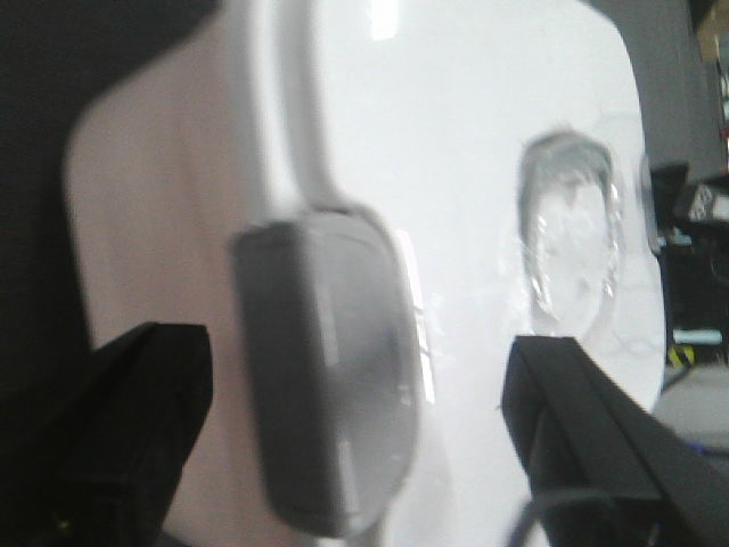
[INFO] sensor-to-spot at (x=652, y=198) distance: 35.1 centimeters
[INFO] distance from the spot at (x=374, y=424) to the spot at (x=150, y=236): 9.4 centimeters
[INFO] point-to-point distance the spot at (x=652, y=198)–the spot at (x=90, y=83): 32.2 centimeters
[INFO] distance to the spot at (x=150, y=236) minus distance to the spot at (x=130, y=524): 9.6 centimeters
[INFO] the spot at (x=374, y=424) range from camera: 11.5 centimeters
